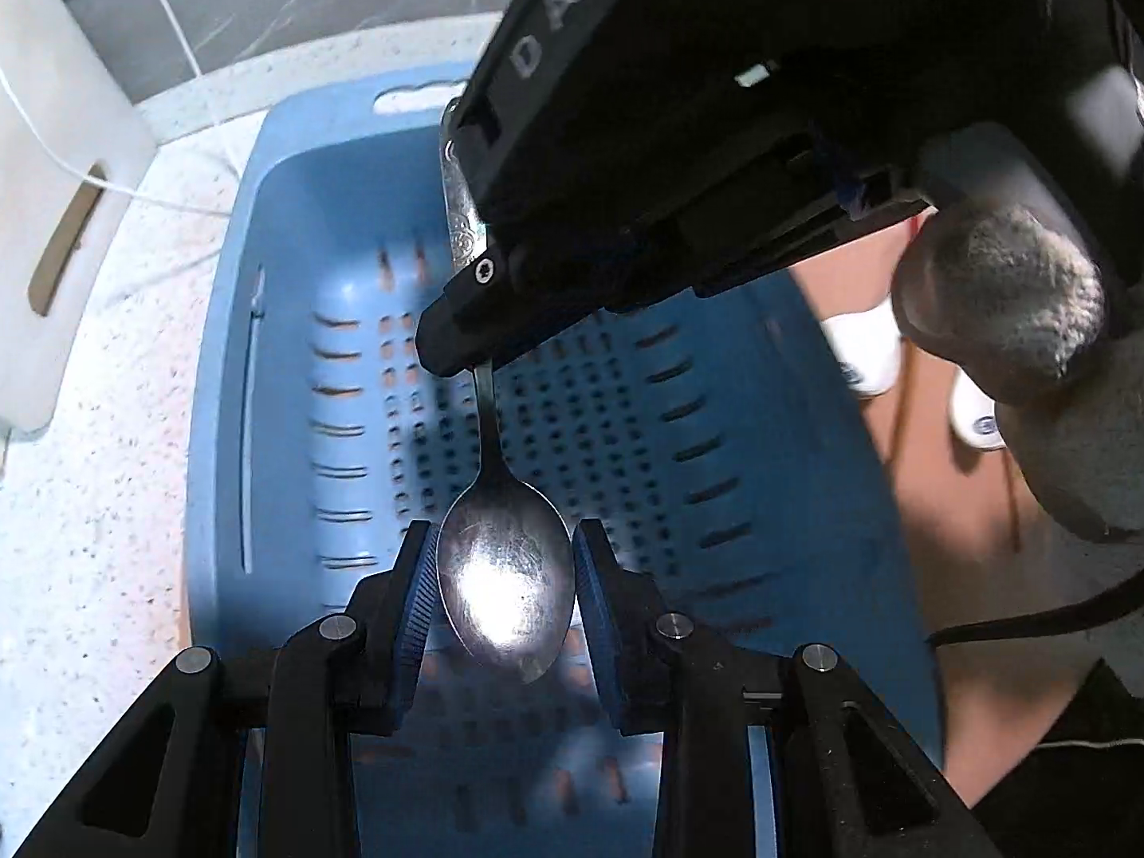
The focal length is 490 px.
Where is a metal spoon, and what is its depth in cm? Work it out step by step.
Pixel: (502, 580)
Edges: (439, 530), (561, 518)
Size in pixels = √((561 − 439)² + (530 − 518)²) = 123 px
True size ≈ 3.0 cm
Distance = focal length × true size ÷ size in pixels = 490 × 3.0 ÷ 123 = 12.0 cm
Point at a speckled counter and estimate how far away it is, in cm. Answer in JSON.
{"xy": [92, 475], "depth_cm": 18.4}
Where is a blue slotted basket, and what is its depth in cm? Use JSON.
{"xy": [793, 498], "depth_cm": 13.6}
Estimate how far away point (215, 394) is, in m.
0.118
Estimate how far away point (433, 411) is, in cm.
19.5
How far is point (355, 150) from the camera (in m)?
0.170
